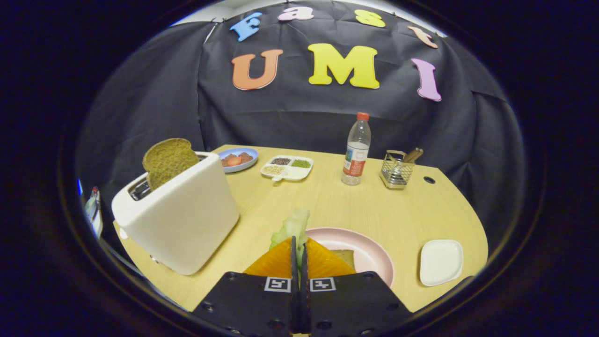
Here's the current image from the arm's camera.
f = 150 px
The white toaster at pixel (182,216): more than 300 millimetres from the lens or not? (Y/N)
N
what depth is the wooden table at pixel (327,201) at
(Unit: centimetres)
37.7 centimetres or so.
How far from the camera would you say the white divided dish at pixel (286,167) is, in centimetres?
Looks like 50.7 centimetres.
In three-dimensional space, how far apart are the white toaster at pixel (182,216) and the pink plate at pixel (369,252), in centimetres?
Approximately 29.8 centimetres.
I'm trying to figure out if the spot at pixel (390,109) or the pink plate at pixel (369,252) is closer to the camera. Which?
The pink plate at pixel (369,252) is closest.
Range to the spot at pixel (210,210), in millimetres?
Roughly 202 millimetres from the viewpoint.
